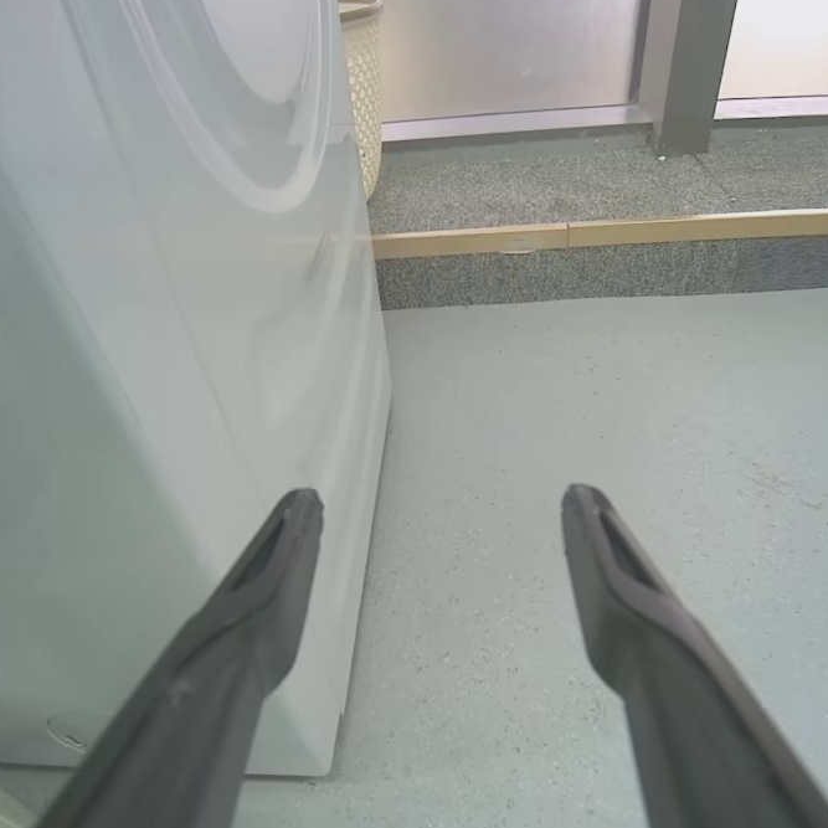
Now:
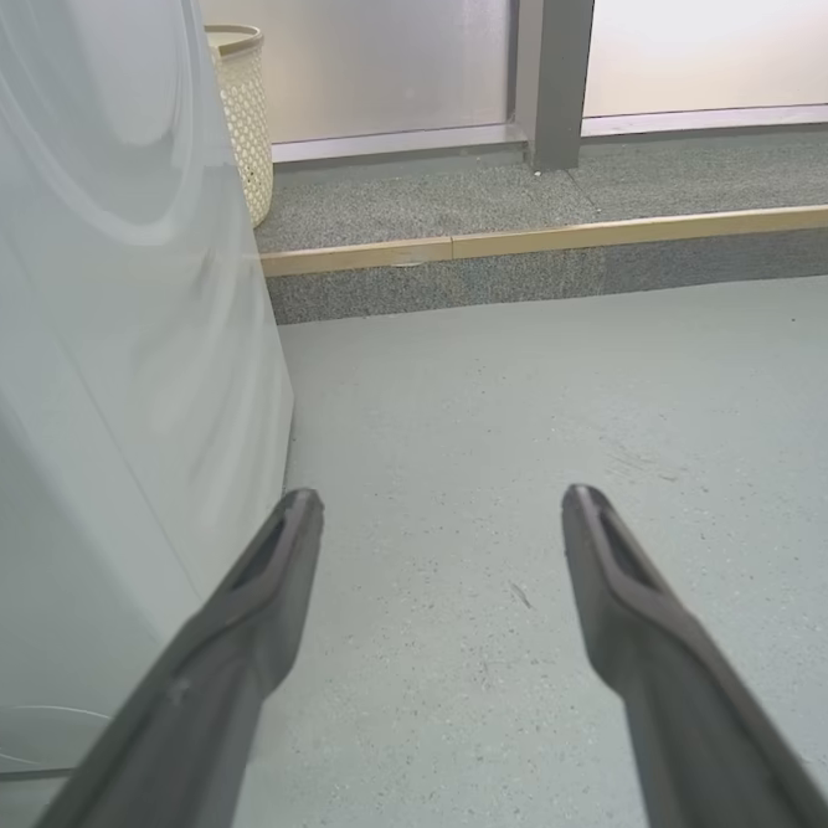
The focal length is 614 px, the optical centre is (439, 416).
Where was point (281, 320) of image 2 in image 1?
[384, 306]
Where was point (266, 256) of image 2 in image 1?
[374, 237]
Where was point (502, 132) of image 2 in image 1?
[623, 113]
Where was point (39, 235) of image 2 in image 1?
[163, 186]
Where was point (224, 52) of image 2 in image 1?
[343, 19]
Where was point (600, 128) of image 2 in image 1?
[735, 111]
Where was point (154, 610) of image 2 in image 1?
hidden
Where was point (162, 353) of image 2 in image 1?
[279, 334]
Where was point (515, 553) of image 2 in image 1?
hidden
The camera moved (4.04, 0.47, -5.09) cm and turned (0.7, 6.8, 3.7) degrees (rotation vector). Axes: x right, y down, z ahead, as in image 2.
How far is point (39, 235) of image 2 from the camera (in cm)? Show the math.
In image 1: (163, 186)
Lens distortion: small
Without the rotation = (163, 186) rotated by (-0.7, -6.8, -3.7) degrees = (56, 202)
Shift in y = 202 - 235 = -33 px
Pixels from centre = 202 - 416 = -214 px
Depth = (focal length · move down - pixels from centre · move ahead) / shift = (614 · 0.47 - (-214) · (-5.09)) / (-33) = (288.58 - 1089.26) / (-33) = -800.68 / (-33) = 24.3 cm
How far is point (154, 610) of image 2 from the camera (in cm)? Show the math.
In image 1: hidden, so can't triangulate
Depth by eye ≈ 33.5 cm
